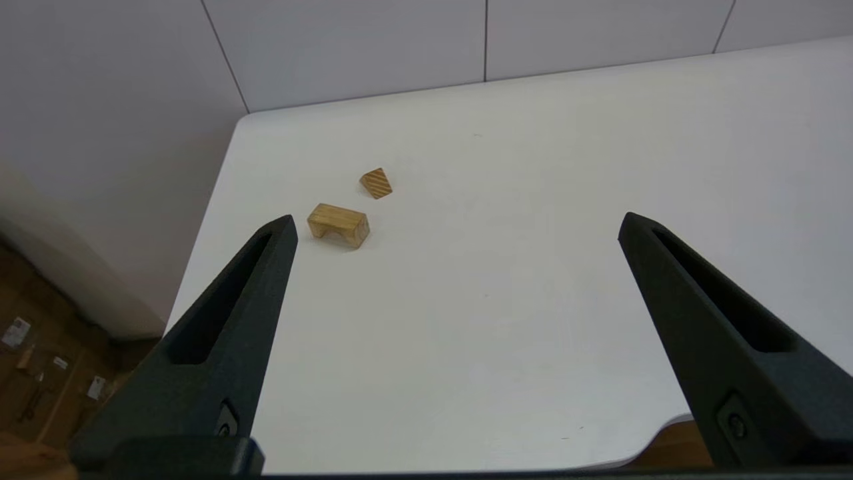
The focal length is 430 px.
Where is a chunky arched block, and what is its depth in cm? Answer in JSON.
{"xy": [338, 224], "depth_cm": 46.6}
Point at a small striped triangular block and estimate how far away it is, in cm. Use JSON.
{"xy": [377, 183], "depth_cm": 53.6}
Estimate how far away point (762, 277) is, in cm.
42.2
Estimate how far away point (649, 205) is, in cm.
50.0
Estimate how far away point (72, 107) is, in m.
0.647
